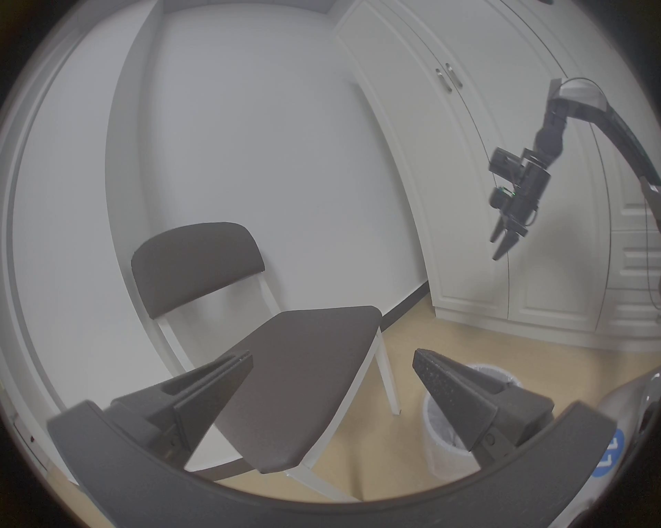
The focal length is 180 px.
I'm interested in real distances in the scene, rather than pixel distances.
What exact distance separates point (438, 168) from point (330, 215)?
1.680ft

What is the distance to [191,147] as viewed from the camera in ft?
1.730

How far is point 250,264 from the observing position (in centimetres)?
55.1

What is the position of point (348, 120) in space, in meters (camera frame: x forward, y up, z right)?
(0.873, 0.852, 0.108)

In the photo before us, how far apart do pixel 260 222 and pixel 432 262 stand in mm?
804

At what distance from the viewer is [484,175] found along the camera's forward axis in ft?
1.508

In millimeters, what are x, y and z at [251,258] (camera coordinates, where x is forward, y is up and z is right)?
(558, 20, -261)

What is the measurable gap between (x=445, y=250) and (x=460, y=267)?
0.100m

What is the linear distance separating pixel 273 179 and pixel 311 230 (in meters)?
0.276

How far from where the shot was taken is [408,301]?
3.554 ft

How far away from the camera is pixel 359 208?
90.5 cm

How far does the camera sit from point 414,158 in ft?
2.164

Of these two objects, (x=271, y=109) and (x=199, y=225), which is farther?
(x=271, y=109)

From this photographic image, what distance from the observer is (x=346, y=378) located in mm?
241

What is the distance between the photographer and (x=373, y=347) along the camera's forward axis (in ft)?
1.268

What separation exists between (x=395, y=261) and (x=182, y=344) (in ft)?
3.690

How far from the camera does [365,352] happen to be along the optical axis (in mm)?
301

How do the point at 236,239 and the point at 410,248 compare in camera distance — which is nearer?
the point at 236,239

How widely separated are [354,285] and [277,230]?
17.85 inches

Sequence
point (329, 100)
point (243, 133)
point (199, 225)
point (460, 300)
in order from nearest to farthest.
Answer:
point (199, 225) → point (243, 133) → point (460, 300) → point (329, 100)

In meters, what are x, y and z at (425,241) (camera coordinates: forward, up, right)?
(0.789, 0.108, 0.455)

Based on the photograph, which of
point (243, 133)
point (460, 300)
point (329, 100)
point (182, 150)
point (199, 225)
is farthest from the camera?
point (329, 100)
